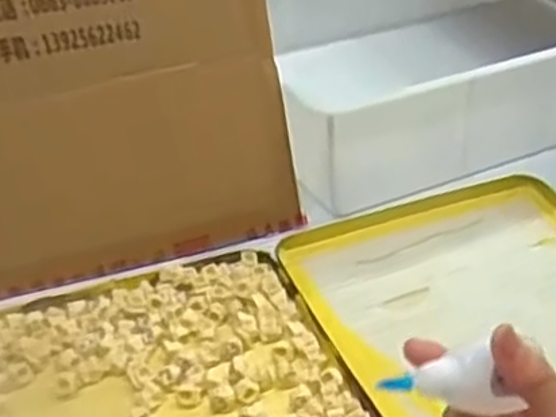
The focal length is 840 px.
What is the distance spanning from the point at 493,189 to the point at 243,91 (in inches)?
8.62

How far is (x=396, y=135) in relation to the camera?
647 millimetres

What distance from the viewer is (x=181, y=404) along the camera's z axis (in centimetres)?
51.2

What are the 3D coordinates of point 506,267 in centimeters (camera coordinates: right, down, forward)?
(17.4, 4.5, 61.4)

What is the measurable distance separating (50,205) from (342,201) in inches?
8.30

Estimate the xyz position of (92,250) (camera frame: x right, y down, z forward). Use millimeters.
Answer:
(-130, 34, 641)

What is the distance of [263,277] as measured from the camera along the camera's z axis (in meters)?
0.60

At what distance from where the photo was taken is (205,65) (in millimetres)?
624

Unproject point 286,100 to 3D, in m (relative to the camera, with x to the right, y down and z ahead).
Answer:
(0.011, -0.078, 0.652)

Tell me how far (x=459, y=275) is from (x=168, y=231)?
221mm

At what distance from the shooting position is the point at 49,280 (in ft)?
2.08

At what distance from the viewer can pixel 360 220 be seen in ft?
2.21

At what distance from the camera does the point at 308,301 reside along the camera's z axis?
0.58m

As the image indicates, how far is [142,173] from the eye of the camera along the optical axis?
63.8cm

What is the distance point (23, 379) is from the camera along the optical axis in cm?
53.6
